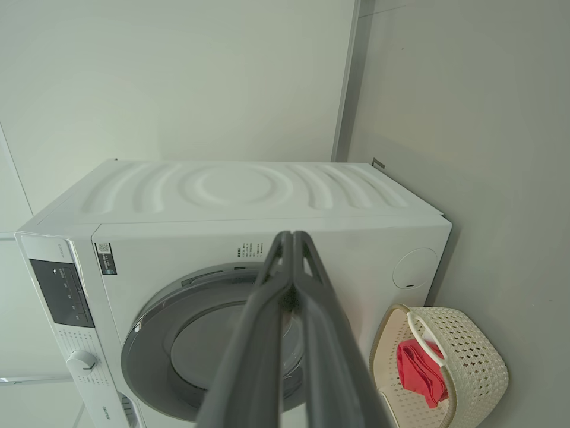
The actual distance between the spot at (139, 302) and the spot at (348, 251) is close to 39.9 cm.
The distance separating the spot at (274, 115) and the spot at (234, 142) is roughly 17.8 cm.
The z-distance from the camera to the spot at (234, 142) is 109.8 cm.
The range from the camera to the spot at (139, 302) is 51.9 cm.
